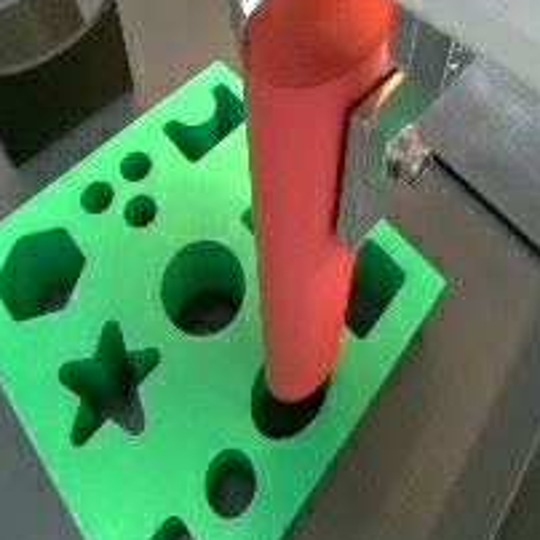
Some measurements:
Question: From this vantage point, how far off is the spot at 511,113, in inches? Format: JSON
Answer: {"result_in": 13.9}

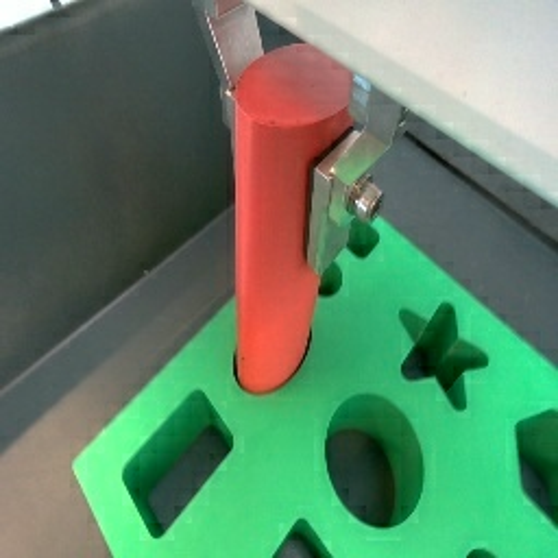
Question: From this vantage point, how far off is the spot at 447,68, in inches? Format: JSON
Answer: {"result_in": 2.6}

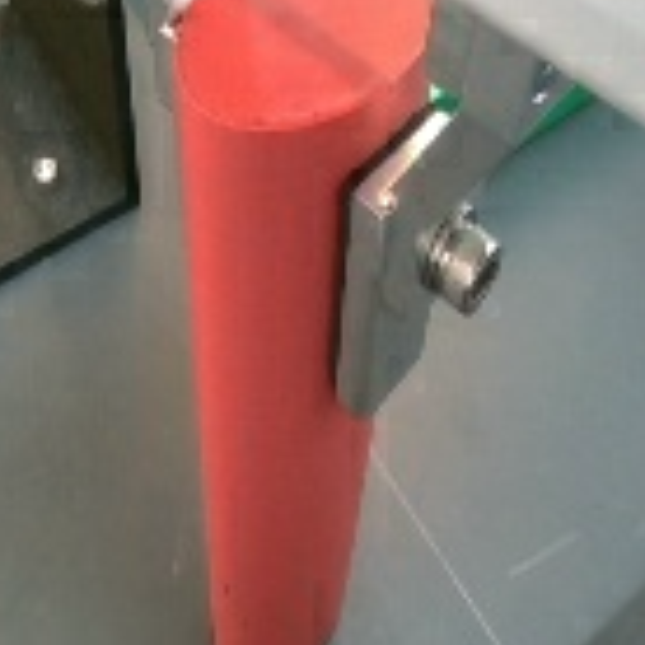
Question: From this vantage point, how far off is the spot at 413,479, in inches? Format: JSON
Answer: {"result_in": 10.3}

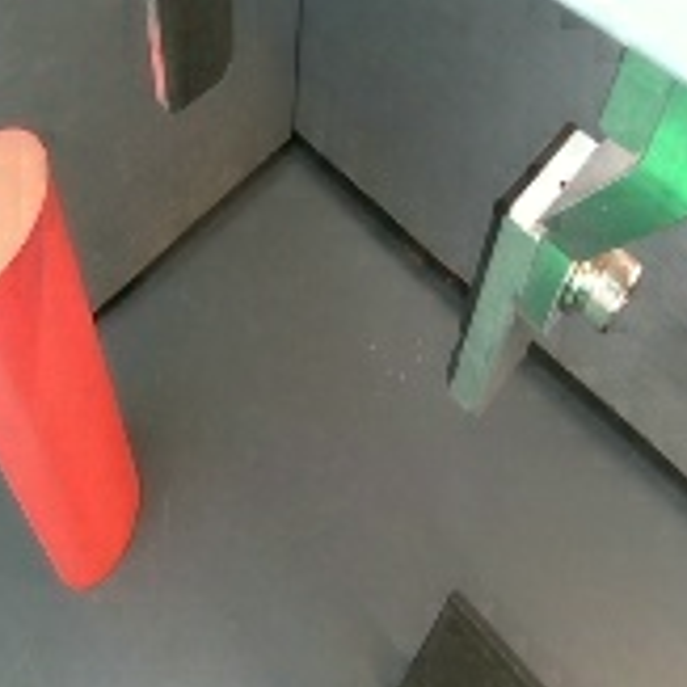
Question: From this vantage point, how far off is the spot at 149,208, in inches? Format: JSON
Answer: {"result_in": 14.0}

